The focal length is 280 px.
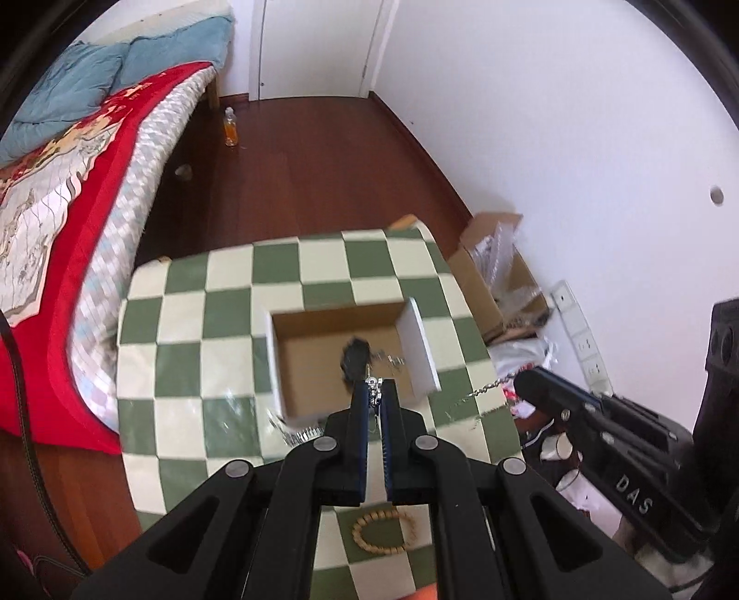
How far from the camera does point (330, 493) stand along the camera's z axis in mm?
71

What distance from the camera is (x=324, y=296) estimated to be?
408 mm

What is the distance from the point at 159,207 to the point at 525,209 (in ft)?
4.922

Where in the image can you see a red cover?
(92, 194)

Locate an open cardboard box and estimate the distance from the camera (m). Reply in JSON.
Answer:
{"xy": [418, 336], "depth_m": 0.340}

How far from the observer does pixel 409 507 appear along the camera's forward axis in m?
0.294

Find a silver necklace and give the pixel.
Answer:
(372, 387)

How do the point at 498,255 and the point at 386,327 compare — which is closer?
the point at 386,327

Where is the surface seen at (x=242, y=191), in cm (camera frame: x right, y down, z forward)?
(-55.9, -52.9, 105.9)

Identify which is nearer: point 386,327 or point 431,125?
point 386,327

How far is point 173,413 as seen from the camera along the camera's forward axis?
0.283 m

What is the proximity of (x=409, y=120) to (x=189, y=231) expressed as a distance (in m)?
1.374

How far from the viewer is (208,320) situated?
0.351m

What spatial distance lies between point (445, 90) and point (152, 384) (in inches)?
61.55

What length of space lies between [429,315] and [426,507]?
282mm

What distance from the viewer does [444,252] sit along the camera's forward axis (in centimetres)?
112.0

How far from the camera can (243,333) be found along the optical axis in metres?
0.356

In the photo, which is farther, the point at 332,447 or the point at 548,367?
the point at 548,367

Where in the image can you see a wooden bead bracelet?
(384, 531)

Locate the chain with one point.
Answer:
[484, 389]

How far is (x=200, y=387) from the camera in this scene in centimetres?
30.9

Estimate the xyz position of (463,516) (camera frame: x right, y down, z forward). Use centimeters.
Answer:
(2.2, 4.9, 5.3)

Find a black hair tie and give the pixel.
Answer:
(354, 358)
